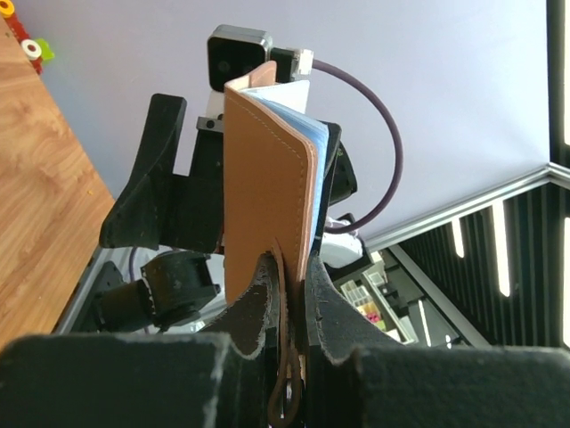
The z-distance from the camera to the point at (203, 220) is 10.4 in.
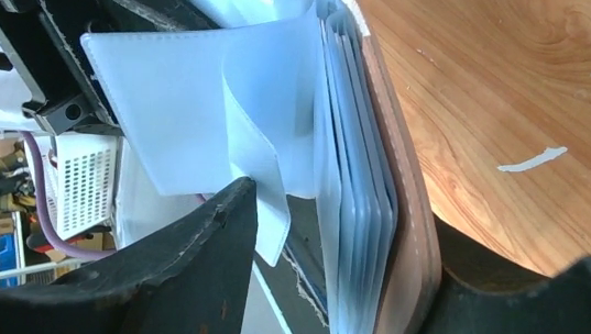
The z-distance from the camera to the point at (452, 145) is 8.9 in.
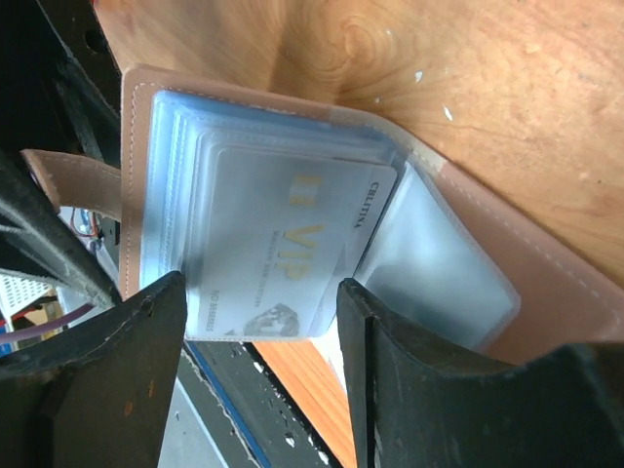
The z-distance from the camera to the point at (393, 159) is 5.1 in.
